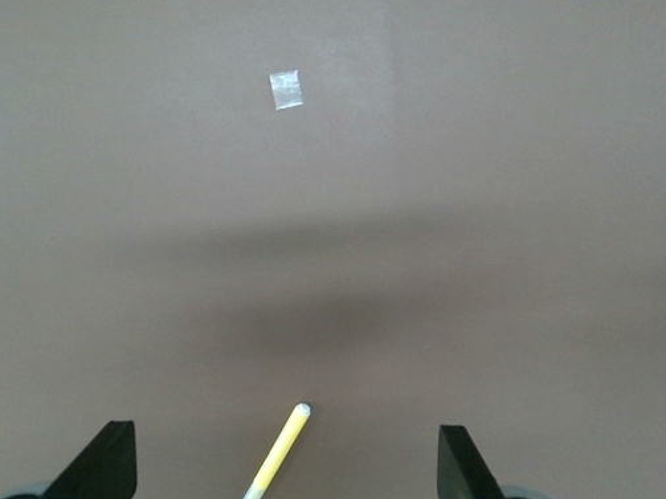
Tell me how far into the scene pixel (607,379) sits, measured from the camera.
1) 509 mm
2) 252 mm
1
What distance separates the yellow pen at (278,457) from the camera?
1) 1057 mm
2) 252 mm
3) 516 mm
3
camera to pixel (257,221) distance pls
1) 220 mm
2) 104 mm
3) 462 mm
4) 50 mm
3
